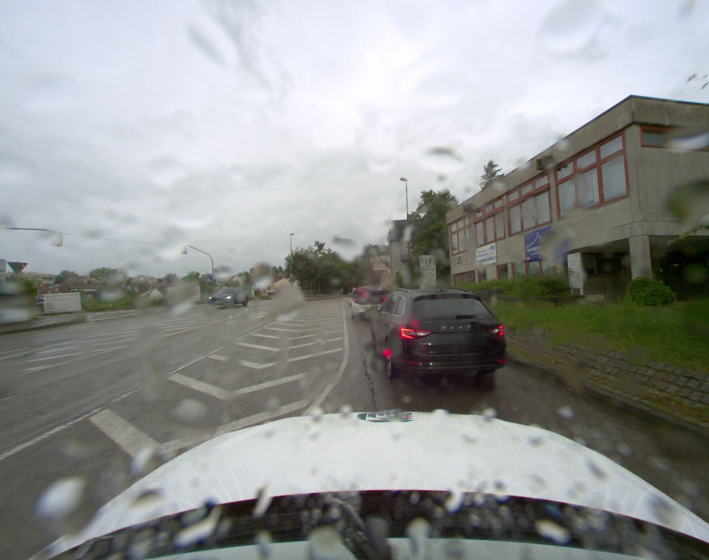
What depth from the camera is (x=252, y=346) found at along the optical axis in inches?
370

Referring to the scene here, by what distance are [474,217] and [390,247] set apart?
928 inches

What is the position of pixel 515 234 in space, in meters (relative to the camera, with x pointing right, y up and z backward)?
(8.96, 2.48, -18.16)

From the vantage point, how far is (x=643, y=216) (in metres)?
11.2

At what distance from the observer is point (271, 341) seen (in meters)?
10.1

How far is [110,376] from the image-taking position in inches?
258

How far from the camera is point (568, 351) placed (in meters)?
5.57

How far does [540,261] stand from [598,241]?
11.7ft

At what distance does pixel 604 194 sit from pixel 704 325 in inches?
418

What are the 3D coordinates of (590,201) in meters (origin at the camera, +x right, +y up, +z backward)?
(11.31, 3.70, -15.44)

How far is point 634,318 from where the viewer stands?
208 inches

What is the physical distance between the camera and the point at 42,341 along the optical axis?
39.5 ft

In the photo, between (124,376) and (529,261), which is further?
(529,261)

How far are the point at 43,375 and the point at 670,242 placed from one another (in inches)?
404

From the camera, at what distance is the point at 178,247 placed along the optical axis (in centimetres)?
3796

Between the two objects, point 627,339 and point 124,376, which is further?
point 124,376

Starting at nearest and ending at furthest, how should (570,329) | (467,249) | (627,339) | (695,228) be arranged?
(695,228) < (627,339) < (570,329) < (467,249)

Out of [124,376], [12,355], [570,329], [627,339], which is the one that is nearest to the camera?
[627,339]

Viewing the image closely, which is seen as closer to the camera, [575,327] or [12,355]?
[575,327]

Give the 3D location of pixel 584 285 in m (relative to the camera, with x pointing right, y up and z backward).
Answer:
(10.71, -0.25, -15.01)

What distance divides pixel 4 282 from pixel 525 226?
2642 cm

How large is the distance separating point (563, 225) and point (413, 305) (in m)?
13.6

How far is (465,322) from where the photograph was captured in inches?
176
